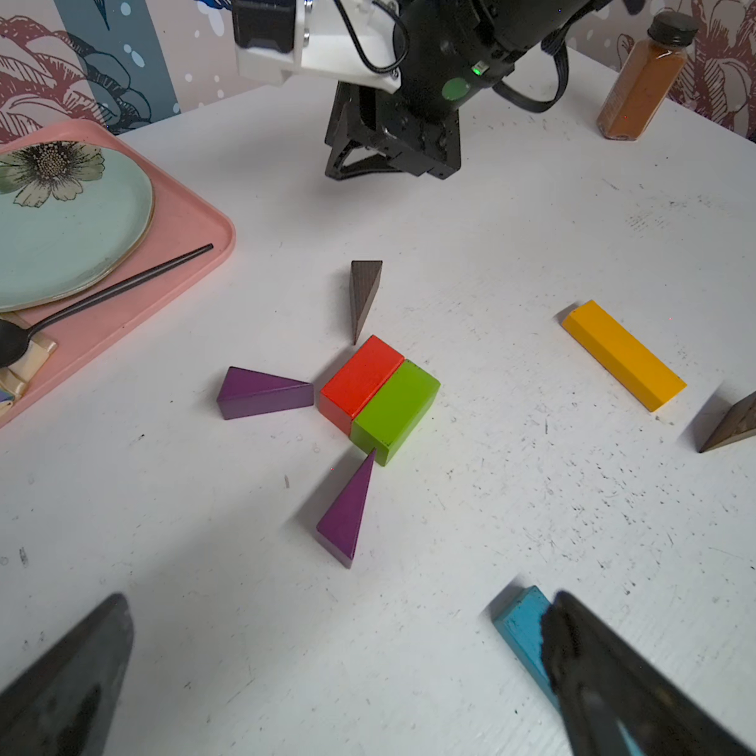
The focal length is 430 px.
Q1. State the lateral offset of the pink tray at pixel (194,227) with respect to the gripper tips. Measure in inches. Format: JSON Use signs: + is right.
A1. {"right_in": -5.1}

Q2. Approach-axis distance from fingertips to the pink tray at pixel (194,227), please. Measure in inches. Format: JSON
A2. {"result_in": 13.5}

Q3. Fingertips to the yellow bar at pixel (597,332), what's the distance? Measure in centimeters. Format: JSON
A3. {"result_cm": 32.7}

